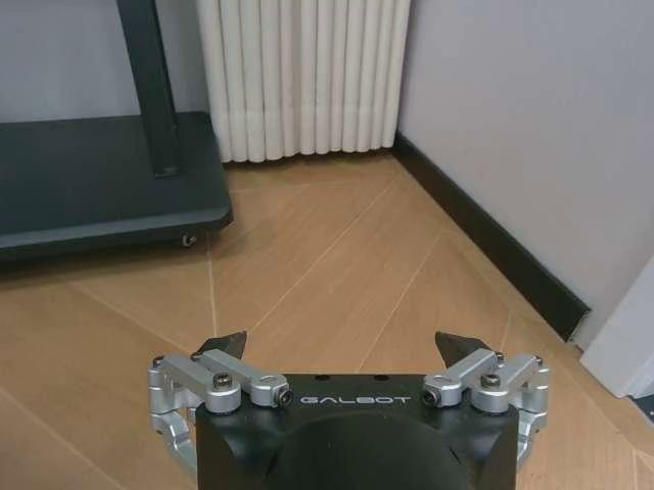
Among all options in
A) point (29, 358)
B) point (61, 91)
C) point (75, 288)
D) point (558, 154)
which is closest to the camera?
point (29, 358)

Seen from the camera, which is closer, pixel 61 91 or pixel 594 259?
pixel 594 259

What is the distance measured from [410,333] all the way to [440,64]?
49.3 centimetres

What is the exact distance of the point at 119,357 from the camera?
18.39 inches

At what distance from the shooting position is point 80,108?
834 millimetres

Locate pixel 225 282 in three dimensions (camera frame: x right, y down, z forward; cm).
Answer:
(-13.9, 5.0, 57.7)

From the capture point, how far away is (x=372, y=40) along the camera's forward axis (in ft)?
2.454

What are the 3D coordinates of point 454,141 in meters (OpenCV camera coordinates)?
(0.238, -0.191, 0.718)

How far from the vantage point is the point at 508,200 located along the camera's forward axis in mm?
606

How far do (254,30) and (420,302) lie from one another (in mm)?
535

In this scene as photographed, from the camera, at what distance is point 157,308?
530 mm

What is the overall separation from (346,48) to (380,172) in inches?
10.06

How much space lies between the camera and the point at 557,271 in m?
0.528

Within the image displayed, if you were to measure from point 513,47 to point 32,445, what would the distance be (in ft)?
2.426

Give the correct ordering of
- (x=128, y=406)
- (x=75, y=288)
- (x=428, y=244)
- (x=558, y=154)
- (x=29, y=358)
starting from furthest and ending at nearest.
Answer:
(x=428, y=244), (x=75, y=288), (x=558, y=154), (x=29, y=358), (x=128, y=406)

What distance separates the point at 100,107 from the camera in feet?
2.768

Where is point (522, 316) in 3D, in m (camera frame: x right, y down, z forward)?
(0.276, 0.095, 0.547)

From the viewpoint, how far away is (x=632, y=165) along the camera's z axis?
0.421m

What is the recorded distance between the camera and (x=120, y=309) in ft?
1.722

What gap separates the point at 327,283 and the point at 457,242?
0.812 ft

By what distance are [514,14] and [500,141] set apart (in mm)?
169

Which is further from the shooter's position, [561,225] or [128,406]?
[561,225]

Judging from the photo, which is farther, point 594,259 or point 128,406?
point 594,259
